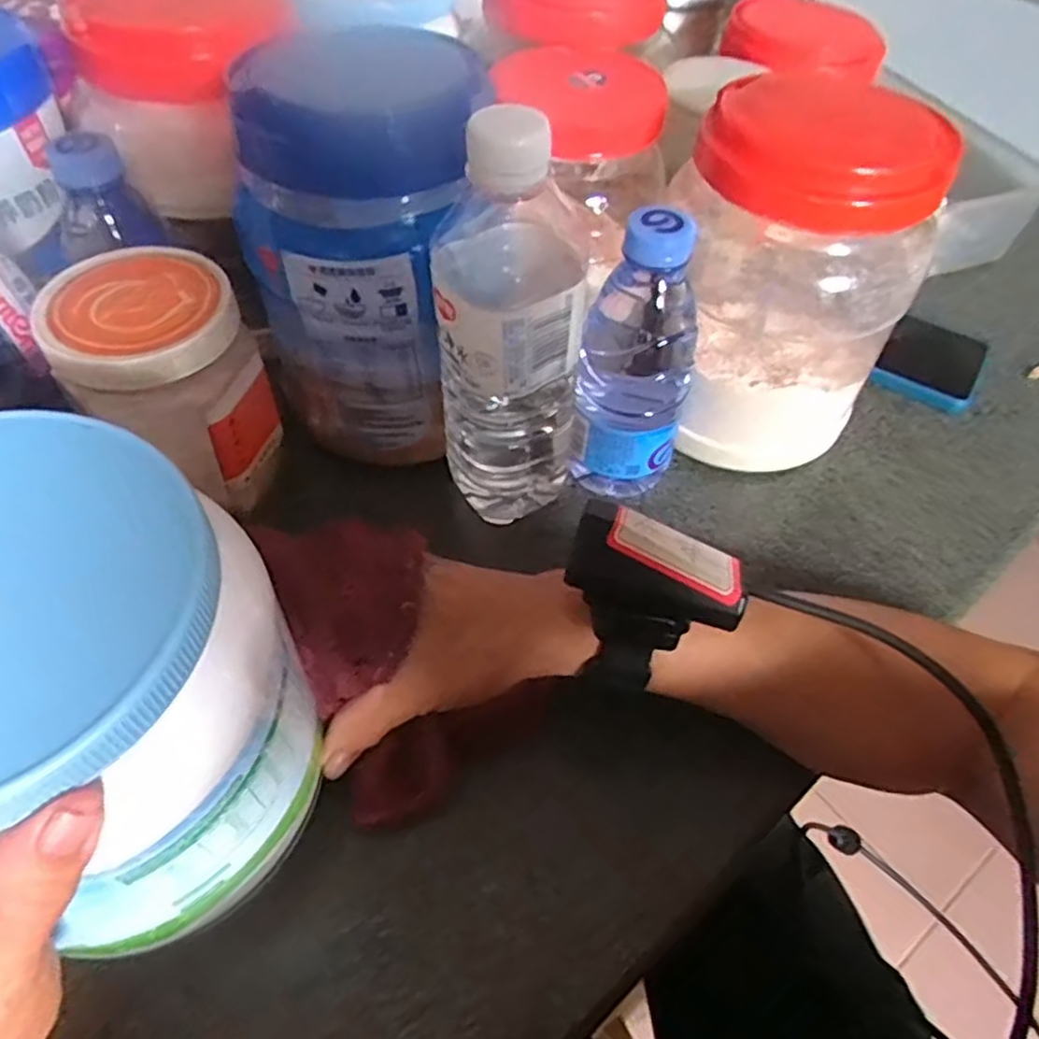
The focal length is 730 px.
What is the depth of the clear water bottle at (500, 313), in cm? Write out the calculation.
Opposite edges: (510, 104), (510, 524)
Real size ~ 20.4 cm
Size in pixels = 524 - 104 = 420 px
Depth = focal length * real size / size in pixels = 730 * 20.4 / 420 = 35.5 cm
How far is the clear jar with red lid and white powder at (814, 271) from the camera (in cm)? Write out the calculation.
Opposite edges: (842, 80), (726, 470)
Real size ~ 22.8 cm
Size in pixels = sqrt((842 - 726)**2 + (470 - 80)**2) = 407 px
Depth = focal length * real size / size in pixels = 730 * 22.8 / 407 = 40.9 cm
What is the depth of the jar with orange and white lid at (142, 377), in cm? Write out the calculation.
Opposite edges: (39, 291), (281, 456)
Real size ~ 15.2 cm
Size in pixels = sqrt((281 - 39)**2 + (456 - 291)**2) = 293 px
Depth = focal length * real size / size in pixels = 730 * 15.2 / 293 = 37.9 cm
